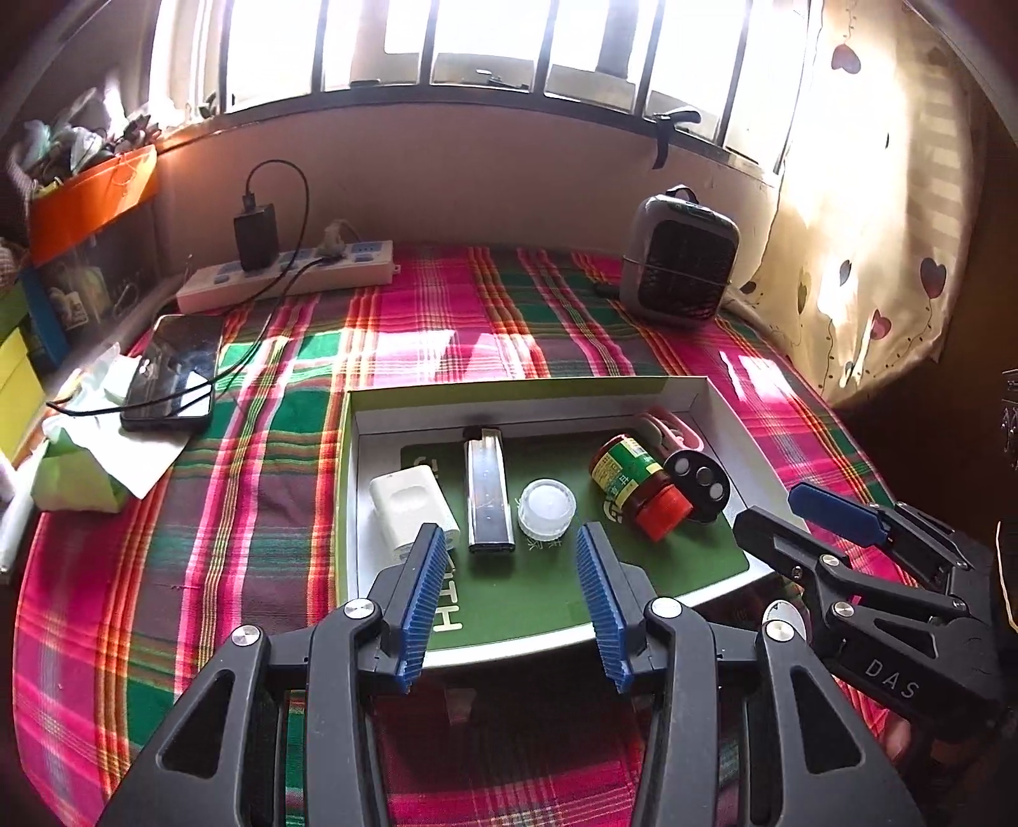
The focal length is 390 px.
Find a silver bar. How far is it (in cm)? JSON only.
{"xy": [487, 493], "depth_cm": 19.7}
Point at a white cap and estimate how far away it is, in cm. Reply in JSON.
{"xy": [545, 507], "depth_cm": 18.9}
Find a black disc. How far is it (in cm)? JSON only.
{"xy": [699, 484], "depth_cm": 20.7}
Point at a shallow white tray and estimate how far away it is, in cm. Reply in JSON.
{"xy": [509, 389], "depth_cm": 22.8}
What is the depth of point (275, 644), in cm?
6.6
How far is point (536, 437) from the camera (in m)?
0.244
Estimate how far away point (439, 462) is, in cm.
22.1
